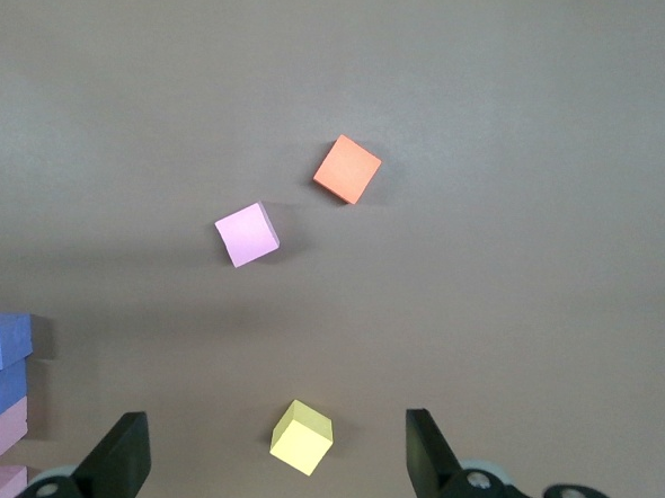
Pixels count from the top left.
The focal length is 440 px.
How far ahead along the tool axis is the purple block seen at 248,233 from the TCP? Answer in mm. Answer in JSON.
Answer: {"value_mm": 375}
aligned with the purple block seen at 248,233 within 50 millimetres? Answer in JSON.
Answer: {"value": false}
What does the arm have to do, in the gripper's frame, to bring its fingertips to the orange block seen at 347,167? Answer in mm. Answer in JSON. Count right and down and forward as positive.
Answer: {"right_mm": 63, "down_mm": -126, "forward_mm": 372}
